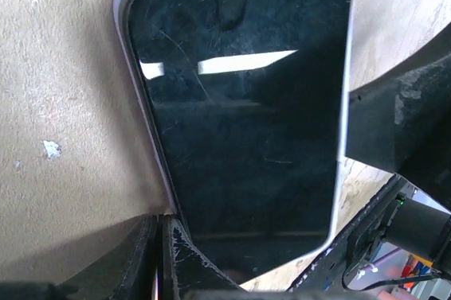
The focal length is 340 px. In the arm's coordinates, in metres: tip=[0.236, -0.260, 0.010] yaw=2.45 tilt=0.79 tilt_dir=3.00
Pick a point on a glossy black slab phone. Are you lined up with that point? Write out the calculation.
Glossy black slab phone: pixel (234, 35)
Where the gripper would land, going straight down: (151, 216)
Offset right in the picture ≈ 0.016 m
Offset up in the picture ≈ 0.077 m
Picture right, in the arm's axes = (cos(yaw), sin(yaw)) = (cos(2.45), sin(2.45)) = (-0.770, 0.638)
Picture up, in the arm's axes = (-sin(yaw), cos(yaw)) = (-0.638, -0.770)
Move = offset right × picture right + offset up × picture up = 0.016 × (-0.770, 0.638) + 0.077 × (-0.638, -0.770) = (-0.061, -0.049) m
New position = tip + move = (0.236, -0.260) + (-0.061, -0.049) = (0.175, -0.309) m
Distance to move = √((-0.061)² + (-0.049)²) = 0.078 m
Lined up (within 0.02 m)? 0.078 ≥ 0.02, so no
